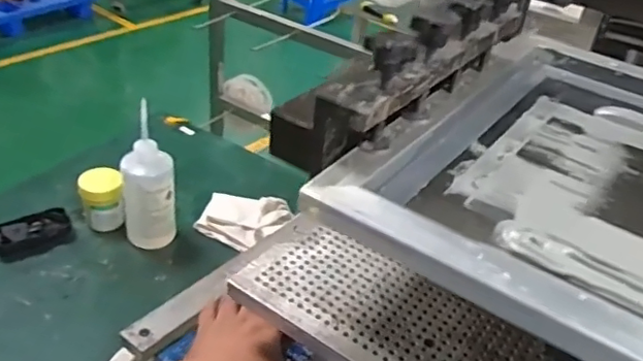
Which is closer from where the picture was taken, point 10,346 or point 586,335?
point 586,335

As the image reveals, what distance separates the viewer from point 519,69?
642mm

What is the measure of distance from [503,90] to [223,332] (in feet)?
1.196

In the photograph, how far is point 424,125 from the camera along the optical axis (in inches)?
19.36

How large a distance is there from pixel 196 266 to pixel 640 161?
60.2cm

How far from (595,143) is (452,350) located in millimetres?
221

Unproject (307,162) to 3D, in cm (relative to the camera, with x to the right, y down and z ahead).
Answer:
(-1.1, -1.3, 44.2)

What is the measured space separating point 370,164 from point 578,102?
0.276m

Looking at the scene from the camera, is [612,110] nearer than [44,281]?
Yes

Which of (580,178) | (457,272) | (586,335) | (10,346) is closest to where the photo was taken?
(586,335)

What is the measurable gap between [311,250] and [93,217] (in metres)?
0.455

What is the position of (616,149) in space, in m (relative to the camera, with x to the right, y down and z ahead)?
(0.257, -0.027, 0.531)

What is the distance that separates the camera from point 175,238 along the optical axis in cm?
92.8

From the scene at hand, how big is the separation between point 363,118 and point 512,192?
137 mm

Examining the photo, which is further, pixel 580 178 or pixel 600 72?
pixel 600 72

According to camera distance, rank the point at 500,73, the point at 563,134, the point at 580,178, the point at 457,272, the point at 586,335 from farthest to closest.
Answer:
1. the point at 500,73
2. the point at 563,134
3. the point at 580,178
4. the point at 457,272
5. the point at 586,335

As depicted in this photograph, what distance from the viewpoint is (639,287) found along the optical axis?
382 mm

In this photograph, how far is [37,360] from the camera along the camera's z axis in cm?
72.7

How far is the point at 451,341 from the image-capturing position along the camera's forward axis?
52.3 centimetres

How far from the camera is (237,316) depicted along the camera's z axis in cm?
64.3

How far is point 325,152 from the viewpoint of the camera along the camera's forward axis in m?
0.435

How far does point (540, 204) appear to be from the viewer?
44.7 centimetres

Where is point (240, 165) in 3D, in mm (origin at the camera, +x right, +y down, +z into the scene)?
(-159, -29, 1188)
